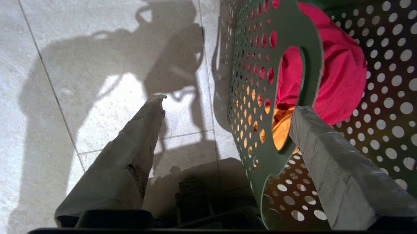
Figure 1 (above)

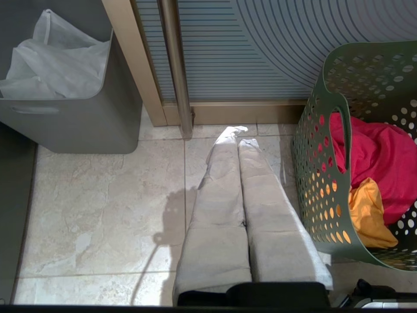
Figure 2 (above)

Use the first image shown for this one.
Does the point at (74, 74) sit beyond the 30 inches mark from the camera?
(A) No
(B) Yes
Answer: A
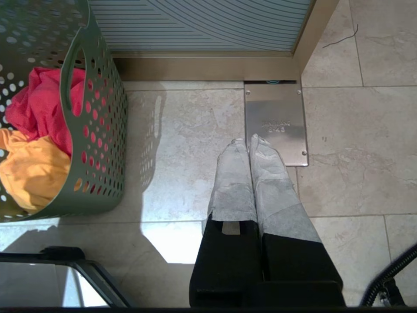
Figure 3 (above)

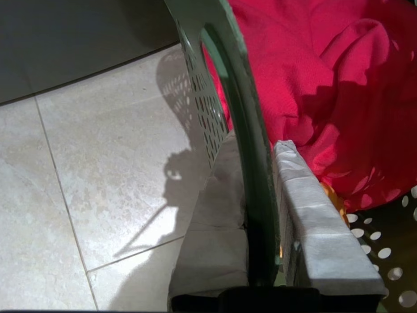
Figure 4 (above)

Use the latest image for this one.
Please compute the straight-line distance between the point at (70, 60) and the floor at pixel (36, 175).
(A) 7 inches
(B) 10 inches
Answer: B
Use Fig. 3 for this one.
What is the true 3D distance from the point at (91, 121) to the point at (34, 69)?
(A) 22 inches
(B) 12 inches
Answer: B
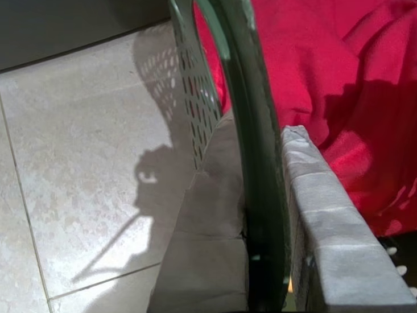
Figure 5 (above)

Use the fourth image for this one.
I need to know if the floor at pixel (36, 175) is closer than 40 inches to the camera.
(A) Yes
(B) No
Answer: A
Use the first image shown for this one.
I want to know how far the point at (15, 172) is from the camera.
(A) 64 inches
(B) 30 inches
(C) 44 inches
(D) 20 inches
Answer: D
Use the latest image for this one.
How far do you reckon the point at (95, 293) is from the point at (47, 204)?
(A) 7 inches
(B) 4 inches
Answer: A
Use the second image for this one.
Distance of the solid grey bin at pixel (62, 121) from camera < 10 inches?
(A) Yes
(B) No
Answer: B
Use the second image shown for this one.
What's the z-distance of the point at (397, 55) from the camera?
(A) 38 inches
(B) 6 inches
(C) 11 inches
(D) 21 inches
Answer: D
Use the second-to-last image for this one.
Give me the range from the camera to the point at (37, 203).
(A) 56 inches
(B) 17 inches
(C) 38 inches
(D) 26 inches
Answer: D
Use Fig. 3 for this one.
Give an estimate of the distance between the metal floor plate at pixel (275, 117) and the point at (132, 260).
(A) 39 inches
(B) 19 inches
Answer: B
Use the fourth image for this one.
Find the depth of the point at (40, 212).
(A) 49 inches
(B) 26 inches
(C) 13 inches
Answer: B
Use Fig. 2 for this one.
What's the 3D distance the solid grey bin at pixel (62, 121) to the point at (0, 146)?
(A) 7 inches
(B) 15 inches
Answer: A
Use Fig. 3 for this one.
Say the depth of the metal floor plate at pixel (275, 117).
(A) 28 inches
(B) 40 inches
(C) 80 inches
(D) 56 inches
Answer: A
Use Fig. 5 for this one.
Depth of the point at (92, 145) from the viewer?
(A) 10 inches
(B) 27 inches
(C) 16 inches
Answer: B
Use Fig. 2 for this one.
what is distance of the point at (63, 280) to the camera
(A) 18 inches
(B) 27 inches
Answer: B
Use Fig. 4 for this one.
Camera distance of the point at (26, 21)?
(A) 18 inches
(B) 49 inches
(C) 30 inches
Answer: A
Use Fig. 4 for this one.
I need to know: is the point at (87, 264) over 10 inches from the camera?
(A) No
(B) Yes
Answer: B
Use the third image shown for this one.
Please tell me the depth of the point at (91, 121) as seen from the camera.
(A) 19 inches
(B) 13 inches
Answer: A
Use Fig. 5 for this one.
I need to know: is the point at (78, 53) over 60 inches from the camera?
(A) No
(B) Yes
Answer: A
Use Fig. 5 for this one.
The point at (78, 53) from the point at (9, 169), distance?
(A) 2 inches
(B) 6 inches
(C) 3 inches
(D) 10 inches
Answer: D
